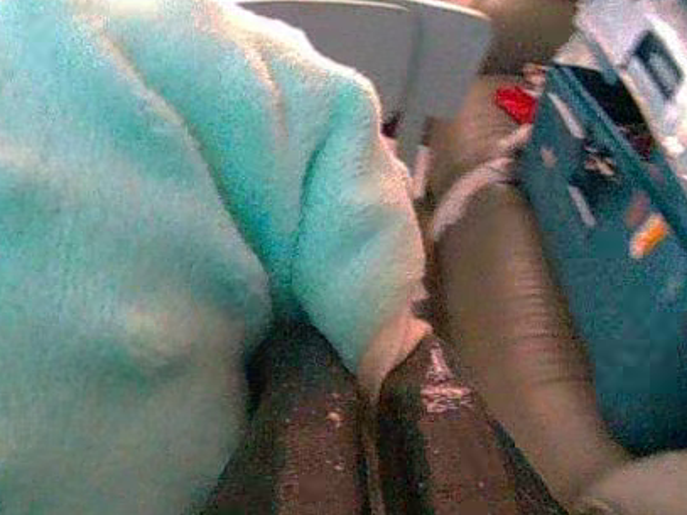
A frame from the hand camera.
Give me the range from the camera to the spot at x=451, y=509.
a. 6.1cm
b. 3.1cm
a

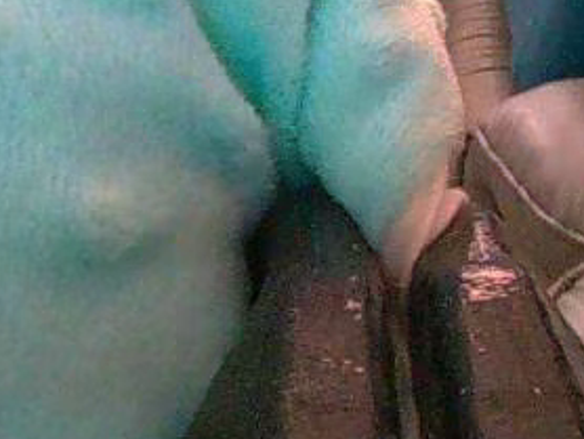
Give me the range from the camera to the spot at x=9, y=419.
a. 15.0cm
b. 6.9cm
b

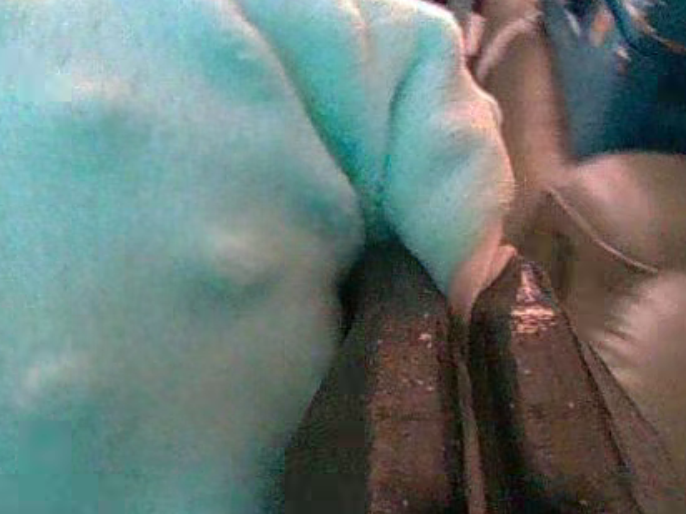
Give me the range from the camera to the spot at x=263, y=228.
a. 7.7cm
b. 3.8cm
a

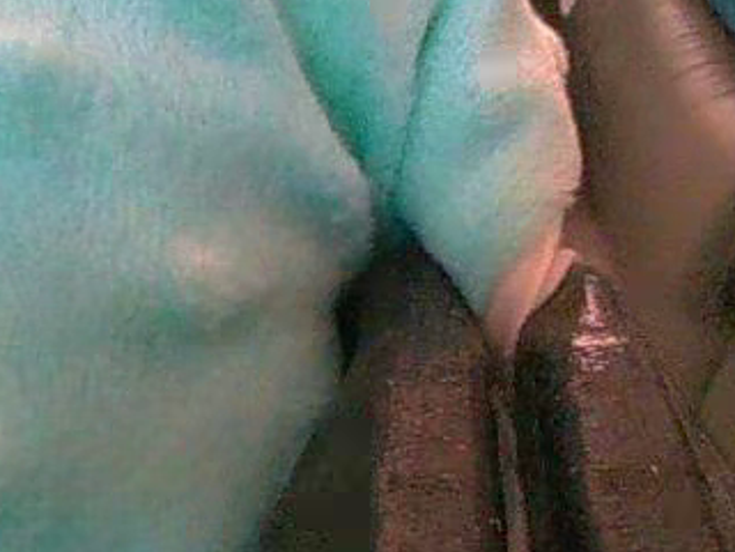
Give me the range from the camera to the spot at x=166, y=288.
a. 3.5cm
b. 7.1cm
b

